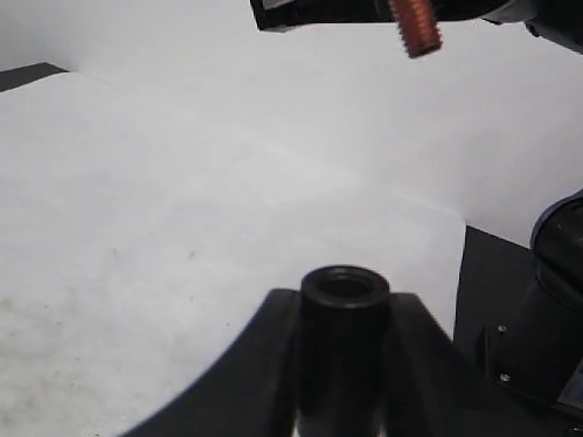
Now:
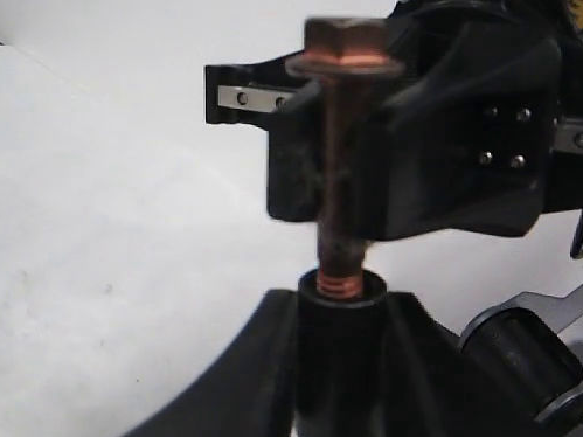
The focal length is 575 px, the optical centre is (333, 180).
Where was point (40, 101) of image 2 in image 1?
[108, 111]
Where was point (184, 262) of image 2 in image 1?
[257, 224]
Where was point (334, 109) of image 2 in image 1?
moved
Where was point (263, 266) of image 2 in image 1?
[335, 218]
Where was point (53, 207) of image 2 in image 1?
[132, 195]
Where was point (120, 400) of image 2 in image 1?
[215, 343]
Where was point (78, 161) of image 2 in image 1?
[150, 155]
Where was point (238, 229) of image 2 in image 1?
[307, 190]
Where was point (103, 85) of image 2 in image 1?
[161, 87]
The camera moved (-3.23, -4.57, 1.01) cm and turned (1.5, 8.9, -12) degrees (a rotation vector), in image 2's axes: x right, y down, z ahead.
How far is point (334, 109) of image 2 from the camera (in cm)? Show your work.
Same point in image 1: it moved, so can't triangulate
Depth: about 9.4 cm
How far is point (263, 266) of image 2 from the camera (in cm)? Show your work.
Same point in image 1: (335, 218)
Lens distortion: small
Corrected for the turn = (335, 218) rotated by (-1.5, -8.9, 12) degrees = (236, 224)
Shift in y = 224 - 266 = -42 px
Pixels from centre = 224 - 180 = 44 px
Depth = (focal length * move down - pixels from centre * move ahead) / shift = (575 * (-4.57) - 44 * 1.01) / (-42) = (-2627.75 - 44.44) / (-42) = -2672.19 / (-42) = 63.6 cm
